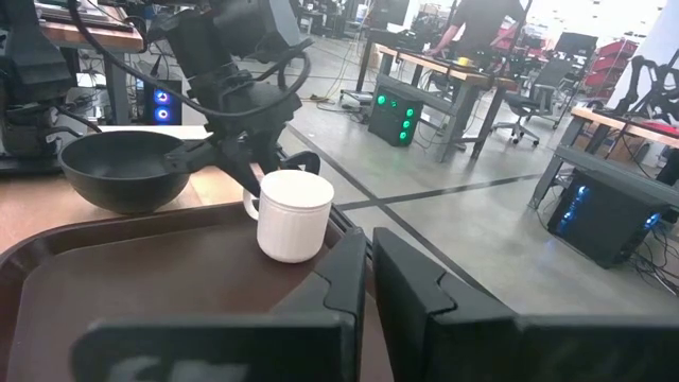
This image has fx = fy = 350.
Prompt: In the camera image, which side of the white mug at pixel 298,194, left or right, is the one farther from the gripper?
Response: left

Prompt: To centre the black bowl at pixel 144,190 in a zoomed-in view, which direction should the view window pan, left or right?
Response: left

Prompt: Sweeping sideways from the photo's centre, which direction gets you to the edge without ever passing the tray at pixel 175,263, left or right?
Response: right

